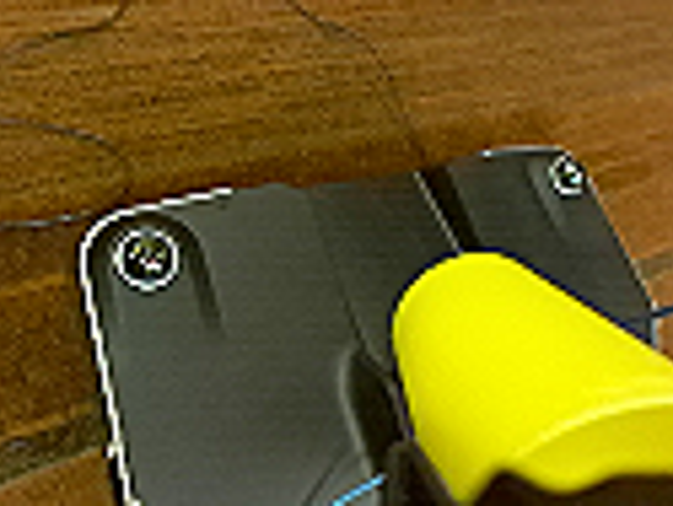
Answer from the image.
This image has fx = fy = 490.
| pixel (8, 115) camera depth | 71.8 centimetres. |
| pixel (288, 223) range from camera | 50.3 centimetres. |
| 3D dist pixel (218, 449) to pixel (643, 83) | 138.3 centimetres. |
